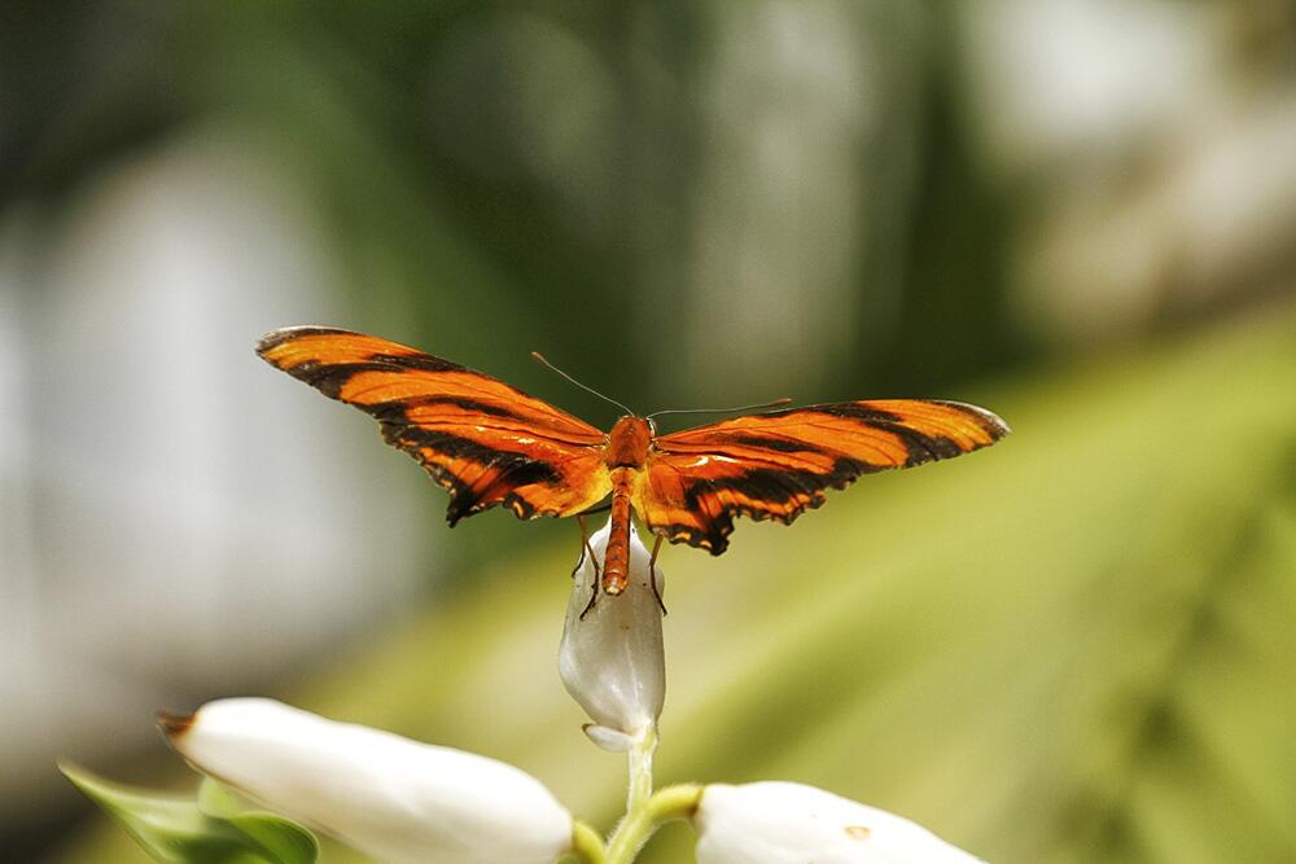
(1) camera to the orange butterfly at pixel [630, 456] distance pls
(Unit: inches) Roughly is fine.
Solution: Roughly 8 inches
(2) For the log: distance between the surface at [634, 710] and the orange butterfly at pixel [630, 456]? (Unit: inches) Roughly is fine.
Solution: Roughly 1 inch
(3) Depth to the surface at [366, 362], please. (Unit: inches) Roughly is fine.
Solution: Roughly 8 inches
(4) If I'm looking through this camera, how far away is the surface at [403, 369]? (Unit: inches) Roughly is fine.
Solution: Roughly 8 inches
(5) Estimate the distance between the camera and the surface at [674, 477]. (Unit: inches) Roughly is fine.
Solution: Roughly 8 inches
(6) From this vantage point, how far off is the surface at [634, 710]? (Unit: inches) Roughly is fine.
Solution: Roughly 8 inches
